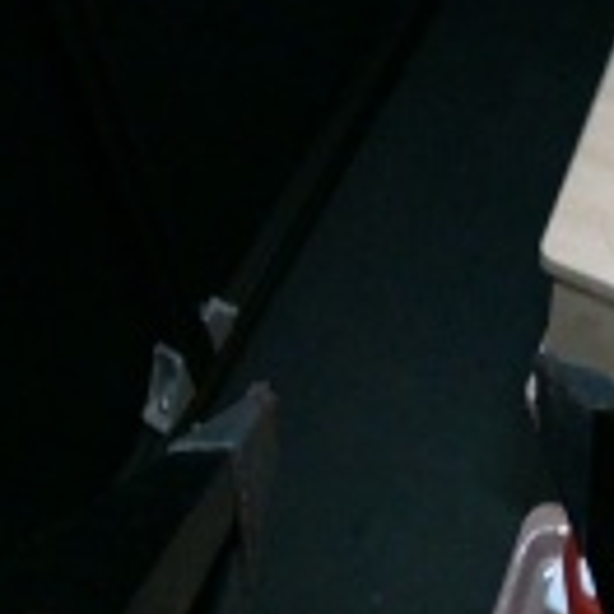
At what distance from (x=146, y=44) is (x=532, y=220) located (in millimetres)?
257

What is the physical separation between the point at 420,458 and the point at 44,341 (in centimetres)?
19.8

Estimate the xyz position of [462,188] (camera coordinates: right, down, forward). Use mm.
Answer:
(107, -61, 493)

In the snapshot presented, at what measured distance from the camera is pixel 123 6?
1.108 ft

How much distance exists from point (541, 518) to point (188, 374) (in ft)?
0.664

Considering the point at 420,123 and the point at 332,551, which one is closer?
the point at 332,551

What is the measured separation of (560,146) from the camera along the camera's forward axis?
496 mm

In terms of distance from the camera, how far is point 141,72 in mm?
357

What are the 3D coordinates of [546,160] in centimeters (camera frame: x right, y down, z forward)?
(16.7, -7.7, 49.2)

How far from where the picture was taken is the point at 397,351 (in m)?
0.441

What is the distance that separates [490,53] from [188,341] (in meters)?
0.296

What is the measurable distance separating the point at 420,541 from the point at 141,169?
0.200 metres

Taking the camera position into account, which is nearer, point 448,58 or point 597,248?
point 597,248

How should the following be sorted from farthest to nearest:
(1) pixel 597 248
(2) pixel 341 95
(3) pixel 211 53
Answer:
1. (2) pixel 341 95
2. (3) pixel 211 53
3. (1) pixel 597 248

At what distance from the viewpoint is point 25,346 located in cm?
33.7

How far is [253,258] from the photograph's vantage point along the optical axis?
1.547 ft

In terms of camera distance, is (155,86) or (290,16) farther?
(290,16)

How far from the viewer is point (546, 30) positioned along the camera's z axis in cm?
55.5

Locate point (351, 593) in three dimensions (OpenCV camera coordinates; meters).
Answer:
(0.023, 0.111, 0.378)

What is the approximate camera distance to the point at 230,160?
0.434m

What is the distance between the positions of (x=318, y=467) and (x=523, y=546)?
0.117 metres

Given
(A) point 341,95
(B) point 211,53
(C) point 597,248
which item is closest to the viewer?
(C) point 597,248

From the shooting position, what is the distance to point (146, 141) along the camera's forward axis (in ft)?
1.212
